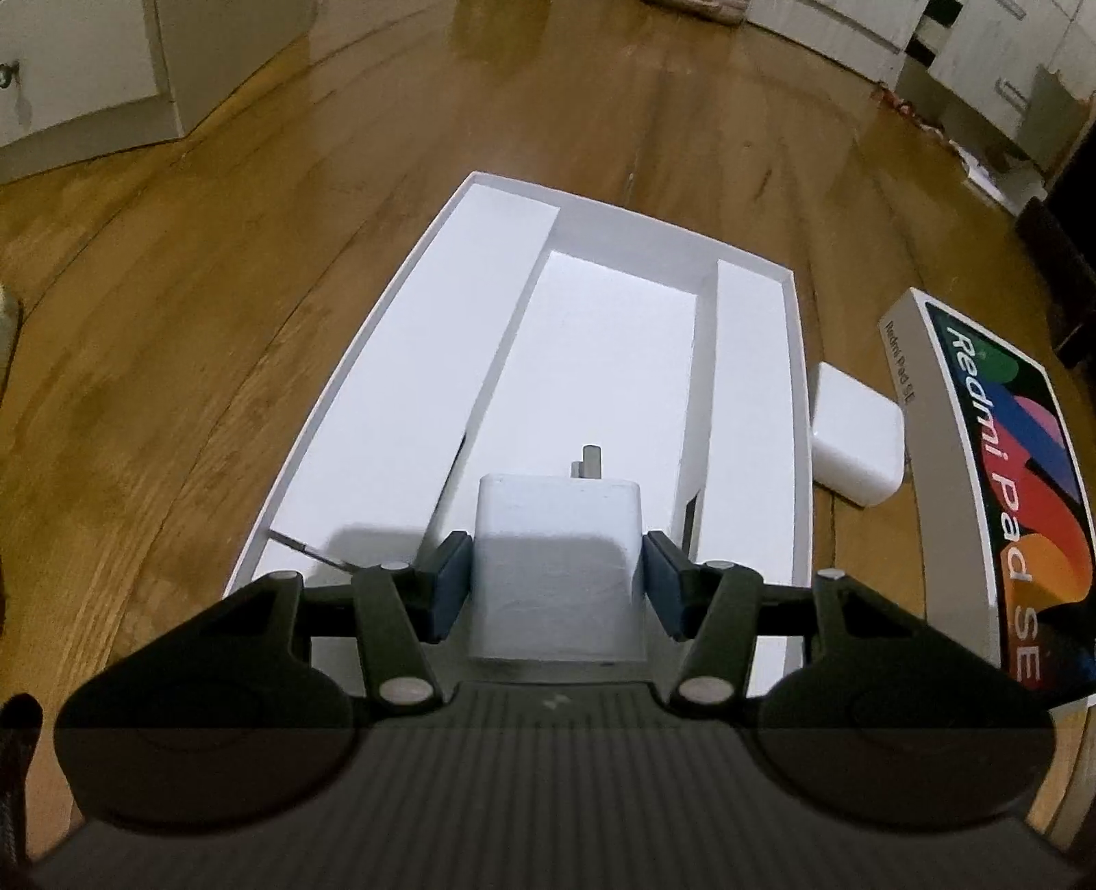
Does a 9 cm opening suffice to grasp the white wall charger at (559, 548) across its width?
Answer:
Yes.
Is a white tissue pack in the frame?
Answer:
No.
